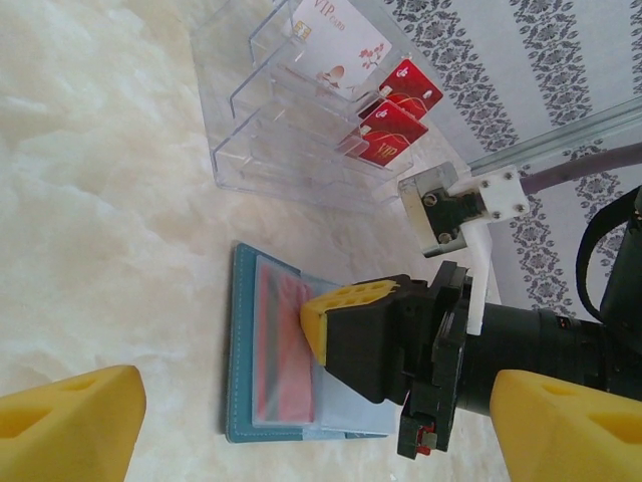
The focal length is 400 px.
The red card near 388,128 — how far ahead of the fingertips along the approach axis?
10.1 in.
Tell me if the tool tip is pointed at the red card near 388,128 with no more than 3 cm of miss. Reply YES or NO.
NO.
